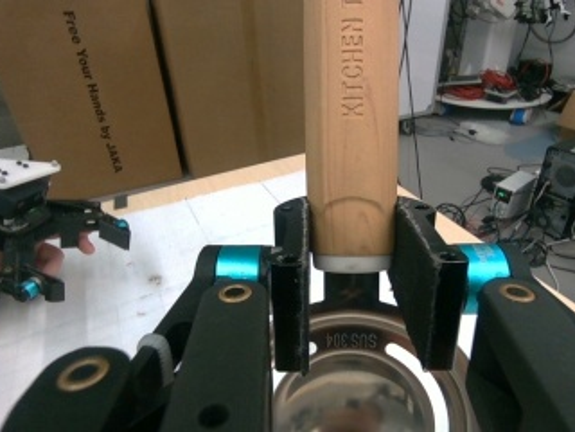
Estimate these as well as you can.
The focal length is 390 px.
Q1. Distance of pixel (153, 292) from the lens (m)?
A1. 0.47

Q2. Farther one, pixel (212, 71) or pixel (0, 288)?
A2. pixel (212, 71)

Q3. Checking: how far is pixel (502, 33) from my camera right now (m)?
A3. 2.48

Q4. Between pixel (153, 292) and pixel (212, 71), how far is it (m)?
A4. 1.59

Q5. Pixel (563, 218) — depth (m)?
A5. 1.43

Q6. Would you say pixel (148, 263) is behind pixel (451, 98), depth-wise, from the camera's view?
A6. No.

